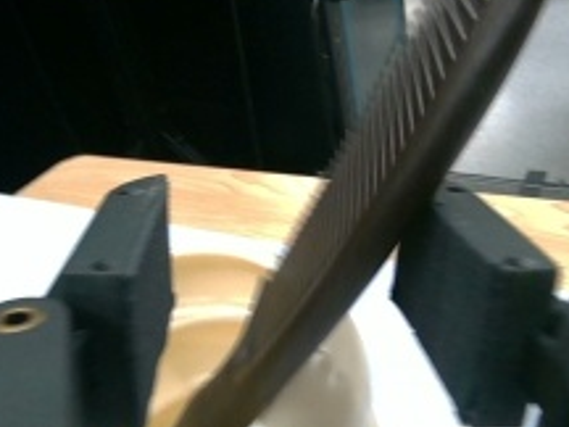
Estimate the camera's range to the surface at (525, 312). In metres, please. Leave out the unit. 0.08
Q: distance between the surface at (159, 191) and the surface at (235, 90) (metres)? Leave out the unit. 1.23
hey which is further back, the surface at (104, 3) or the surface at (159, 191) surface at (104, 3)
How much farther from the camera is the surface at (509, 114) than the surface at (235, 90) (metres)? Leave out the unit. 0.61
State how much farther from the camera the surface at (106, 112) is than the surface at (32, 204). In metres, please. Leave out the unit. 0.92
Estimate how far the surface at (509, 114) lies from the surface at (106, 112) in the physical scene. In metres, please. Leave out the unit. 1.28
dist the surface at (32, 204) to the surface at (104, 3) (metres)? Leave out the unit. 0.92
